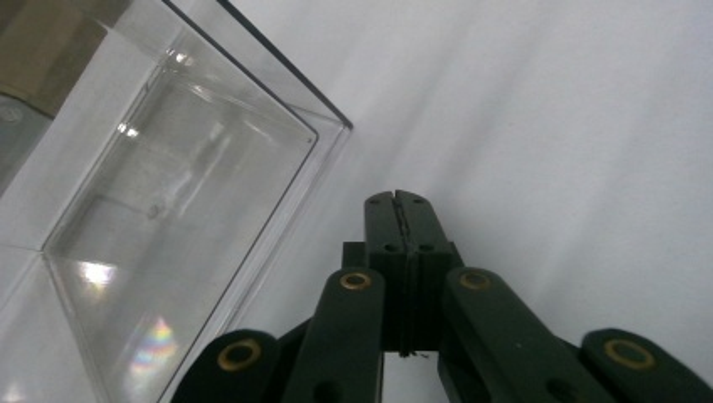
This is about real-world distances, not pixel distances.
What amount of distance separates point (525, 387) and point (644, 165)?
0.07 m

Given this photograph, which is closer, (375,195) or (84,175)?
(375,195)

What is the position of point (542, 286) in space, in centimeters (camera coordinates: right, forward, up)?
(4.7, 9.2, -2.1)

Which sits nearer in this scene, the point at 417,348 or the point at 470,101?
the point at 417,348

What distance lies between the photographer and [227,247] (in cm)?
15.8

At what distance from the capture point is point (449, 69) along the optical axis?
129 millimetres

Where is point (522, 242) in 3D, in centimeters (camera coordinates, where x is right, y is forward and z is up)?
(4.4, 9.7, -1.1)

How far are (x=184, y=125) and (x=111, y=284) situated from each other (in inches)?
3.86

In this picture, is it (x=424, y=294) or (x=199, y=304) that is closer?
(x=424, y=294)

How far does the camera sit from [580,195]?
9.4 centimetres

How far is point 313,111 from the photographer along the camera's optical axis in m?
0.15

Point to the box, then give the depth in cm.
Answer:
[177,209], 18.9 cm

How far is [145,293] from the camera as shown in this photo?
0.18m

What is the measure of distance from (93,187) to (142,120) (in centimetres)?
6.0

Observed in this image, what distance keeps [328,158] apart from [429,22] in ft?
0.22

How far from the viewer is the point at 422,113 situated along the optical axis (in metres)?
0.13

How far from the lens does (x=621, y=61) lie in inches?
3.94

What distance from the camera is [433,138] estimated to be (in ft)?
0.40
